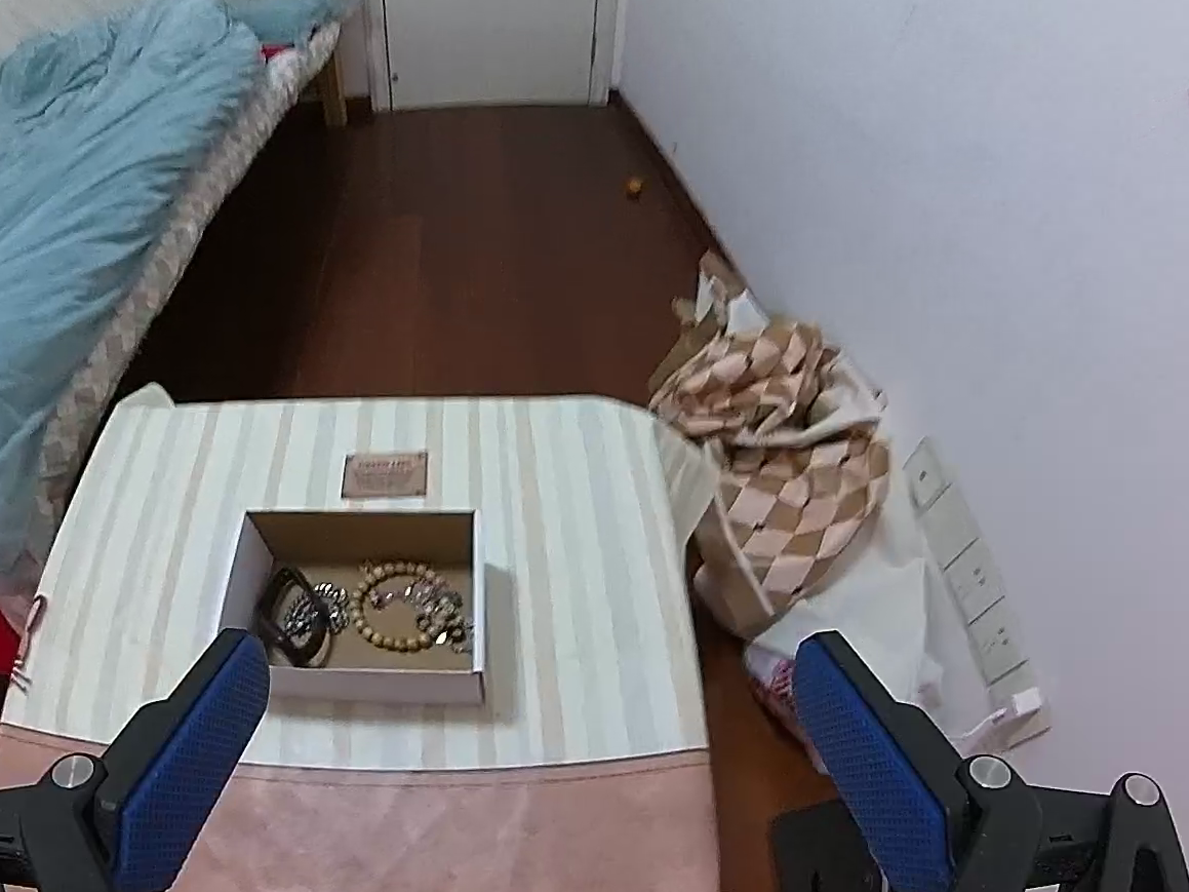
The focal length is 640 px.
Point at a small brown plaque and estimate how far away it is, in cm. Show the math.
Position in the image: (370, 472)
Edge pixels: (344, 477), (427, 474)
Size in the image = √((427 − 344)² + (477 − 474)²) = 83 px
True size ≈ 7.5 cm
Distance = focal length × true size / size in the image = 640 × 7.5 / 83 = 57.8 cm
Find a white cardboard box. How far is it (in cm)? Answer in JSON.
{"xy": [319, 542], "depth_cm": 46.4}
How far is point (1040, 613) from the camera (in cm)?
54.2
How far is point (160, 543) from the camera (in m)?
0.491
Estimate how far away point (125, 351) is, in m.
0.701
